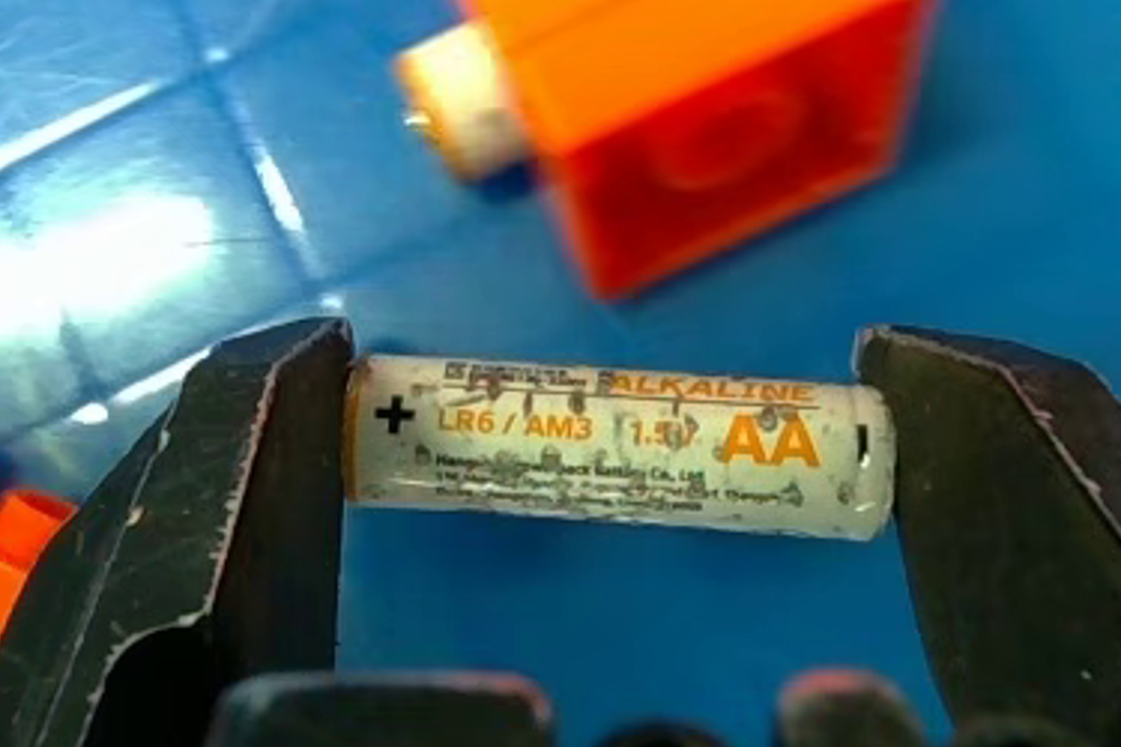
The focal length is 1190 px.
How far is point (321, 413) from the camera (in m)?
0.103
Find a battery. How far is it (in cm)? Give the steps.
Location: (449, 434)
Edge pixels: (348, 426), (891, 465)
Size in the image = √((891 - 348)² + (465 - 426)²) = 544 px
Real size ≈ 4.9 cm
Distance = focal length × real size / size in the image = 1190 × 4.9 / 544 = 10.7 cm
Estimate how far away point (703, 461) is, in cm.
10.3
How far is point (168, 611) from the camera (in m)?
0.064
